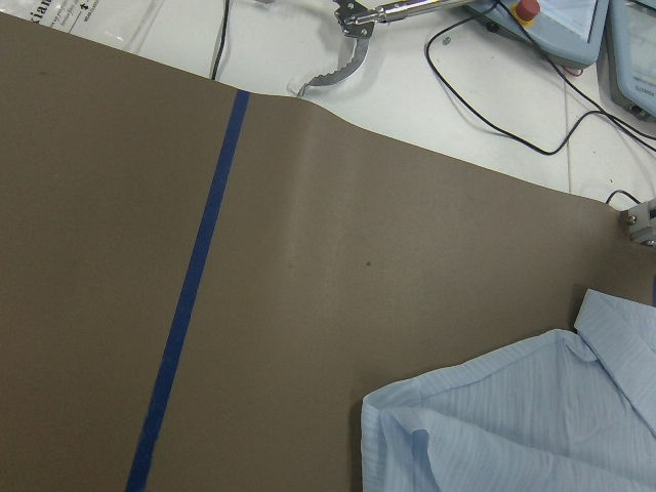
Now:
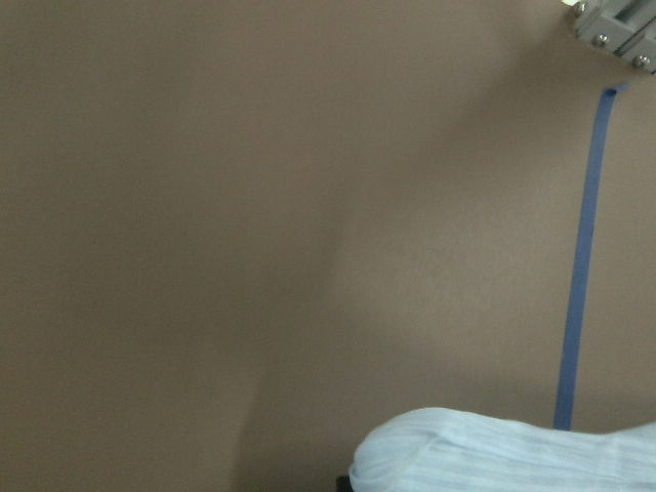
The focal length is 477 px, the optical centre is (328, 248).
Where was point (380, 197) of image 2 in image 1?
[543, 406]
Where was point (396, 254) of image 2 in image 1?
[563, 449]
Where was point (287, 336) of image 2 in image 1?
out of view
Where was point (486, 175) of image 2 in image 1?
[600, 368]
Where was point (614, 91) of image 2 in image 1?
out of view
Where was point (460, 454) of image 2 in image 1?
out of view
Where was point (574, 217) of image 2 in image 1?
out of view
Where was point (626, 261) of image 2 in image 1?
out of view
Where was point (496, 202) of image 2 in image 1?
[611, 388]
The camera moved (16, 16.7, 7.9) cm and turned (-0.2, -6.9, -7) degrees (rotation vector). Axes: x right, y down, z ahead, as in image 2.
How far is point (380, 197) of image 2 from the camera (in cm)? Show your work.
In image 1: (543, 406)
Lens distortion: small
Corrected for the turn = (543, 406) rotated by (0.2, 6.9, 7) degrees = (593, 444)
Shift in y = 444 - 197 = 247 px
Pixels from centre = 444 - 248 = 196 px
Depth = (focal length * move down - pixels from centre * move ahead) / shift = (477 * 16.7 - 196 * 7.9) / 247 = (7965.9 - 1548.4) / 247 = 6417.5 / 247 = 26.0 cm
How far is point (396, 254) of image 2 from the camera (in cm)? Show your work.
In image 1: (563, 449)
Lens distortion: small
Corrected for the turn = (563, 449) rotated by (0.2, 6.9, 7) degrees = (610, 493)
Shift in y = 493 - 254 = 239 px
Pixels from centre = 493 - 248 = 245 px
Depth = (focal length * move down - pixels from centre * move ahead) / shift = (477 * 16.7 - 245 * 7.9) / 239 = (7965.9 - 1935.5) / 239 = 6030.4 / 239 = 25.2 cm
